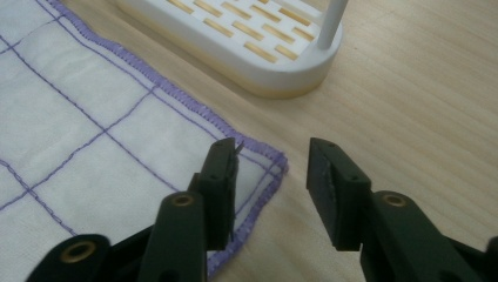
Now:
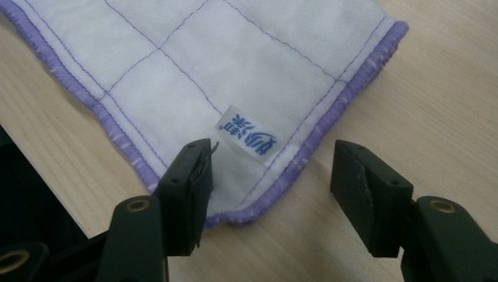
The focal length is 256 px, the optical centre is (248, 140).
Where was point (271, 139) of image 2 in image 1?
moved
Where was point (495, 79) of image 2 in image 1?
out of view
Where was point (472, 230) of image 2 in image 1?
on the gripper
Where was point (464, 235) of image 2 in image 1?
on the gripper
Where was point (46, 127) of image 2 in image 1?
out of view
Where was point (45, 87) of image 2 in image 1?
out of view
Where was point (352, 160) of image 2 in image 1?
on the gripper
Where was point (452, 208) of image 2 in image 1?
on the gripper
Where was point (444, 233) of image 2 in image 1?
on the gripper
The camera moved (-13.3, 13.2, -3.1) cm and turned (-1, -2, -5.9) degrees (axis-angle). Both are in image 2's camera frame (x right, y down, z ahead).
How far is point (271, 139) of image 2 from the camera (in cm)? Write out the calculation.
Match in image 1: it moved, so can't triangulate
Depth by eye: about 9.7 cm
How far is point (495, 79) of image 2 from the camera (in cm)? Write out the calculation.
Match in image 1: out of view, so can't triangulate
Depth by eye: about 13.0 cm
